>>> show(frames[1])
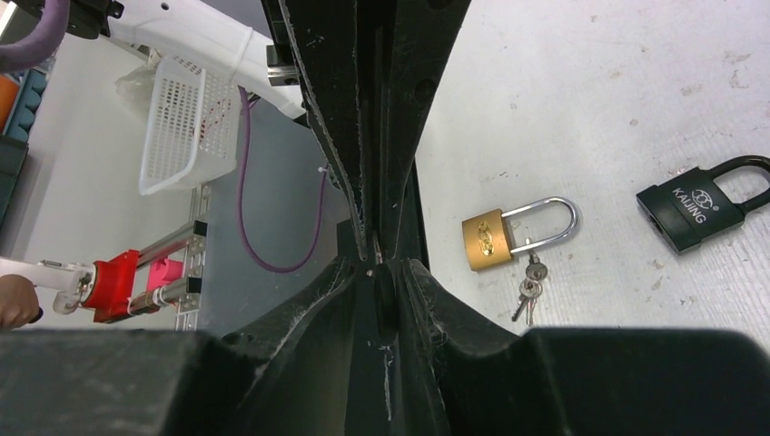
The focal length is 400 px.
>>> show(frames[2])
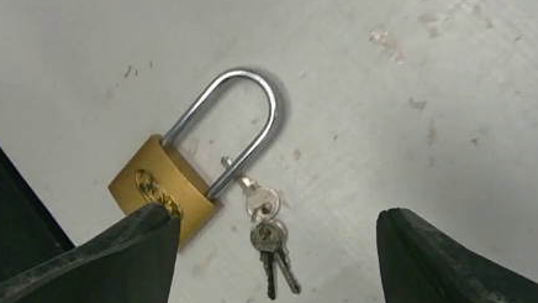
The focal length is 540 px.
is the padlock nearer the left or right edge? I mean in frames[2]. Left.
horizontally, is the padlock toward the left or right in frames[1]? Right.
